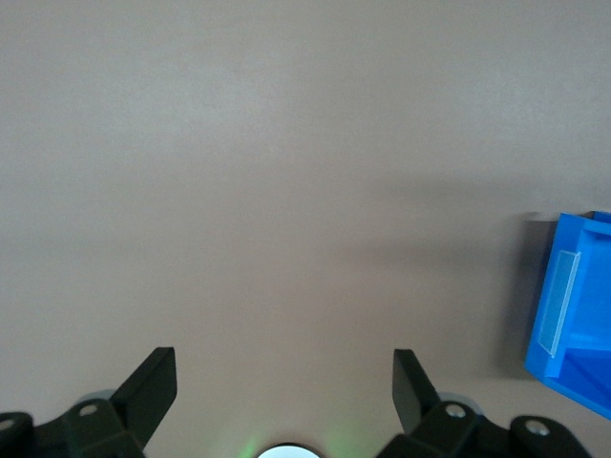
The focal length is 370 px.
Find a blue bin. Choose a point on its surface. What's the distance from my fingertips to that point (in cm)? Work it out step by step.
Where the fingertips would meet: pixel (285, 372), depth: about 16.4 cm
Blue bin: pixel (560, 363), depth: about 52.4 cm
Forward = object depth - fingertip depth = 52.4 - 16.4 = 36.0 cm
Right of the fingertips: about 37.1 cm
Down from the fingertips: about 12.4 cm
Straight-line distance = sqrt(forward^2 + right^2 + down^2) = sqrt(36.0^2 + 37.1^2 + 12.4^2) = 53.2 cm
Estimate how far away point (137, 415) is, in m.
0.12
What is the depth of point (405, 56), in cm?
49.9
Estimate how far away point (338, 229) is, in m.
0.56
